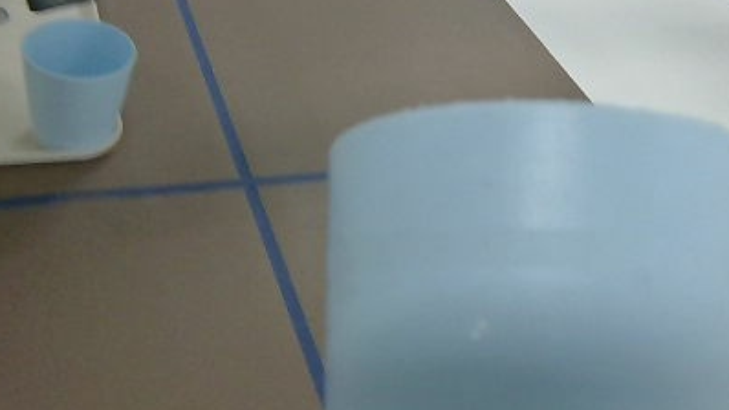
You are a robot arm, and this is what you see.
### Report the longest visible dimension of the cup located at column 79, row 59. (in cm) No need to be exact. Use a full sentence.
The true length of the cup located at column 79, row 59, not its pixel size, is 10 cm.

